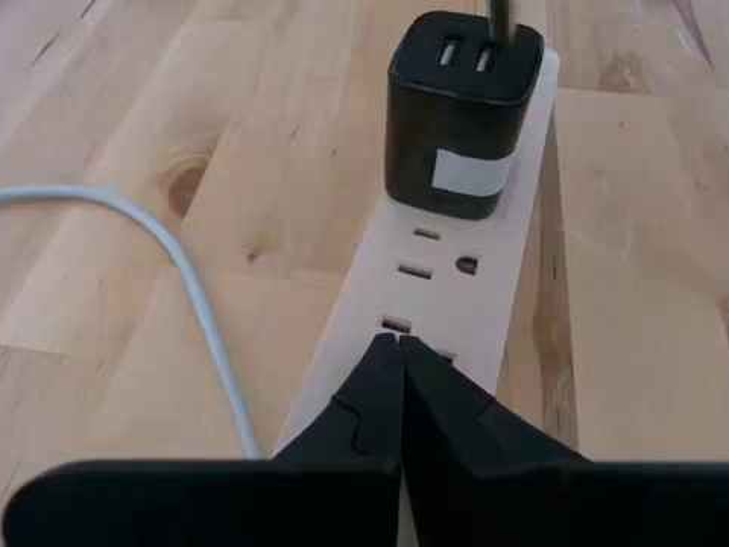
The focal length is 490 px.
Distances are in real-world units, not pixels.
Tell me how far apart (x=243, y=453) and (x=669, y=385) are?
9.7cm

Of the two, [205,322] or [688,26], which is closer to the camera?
[205,322]

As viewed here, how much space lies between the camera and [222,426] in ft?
0.343

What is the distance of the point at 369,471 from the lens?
0.035 meters

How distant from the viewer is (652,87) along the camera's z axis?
16.8cm

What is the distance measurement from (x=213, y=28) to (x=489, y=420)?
17.9cm

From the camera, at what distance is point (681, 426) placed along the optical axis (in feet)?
0.348

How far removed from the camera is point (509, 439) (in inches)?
2.47

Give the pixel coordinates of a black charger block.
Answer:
(463, 99)

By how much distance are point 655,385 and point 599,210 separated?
5.2 centimetres

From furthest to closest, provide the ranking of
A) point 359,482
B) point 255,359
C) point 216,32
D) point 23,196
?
point 216,32
point 23,196
point 255,359
point 359,482

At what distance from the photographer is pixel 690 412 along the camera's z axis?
10.8cm

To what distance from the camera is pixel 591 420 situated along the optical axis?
0.356 ft

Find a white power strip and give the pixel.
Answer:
(450, 289)

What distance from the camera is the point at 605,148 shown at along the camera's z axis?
154 mm

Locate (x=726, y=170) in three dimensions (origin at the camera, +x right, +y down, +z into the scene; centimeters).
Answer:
(11.0, -3.1, 15.1)

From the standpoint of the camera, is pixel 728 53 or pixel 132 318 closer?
pixel 132 318

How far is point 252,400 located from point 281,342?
0.047ft

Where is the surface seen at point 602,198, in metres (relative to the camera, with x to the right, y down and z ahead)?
(0.069, -0.022, 0.144)
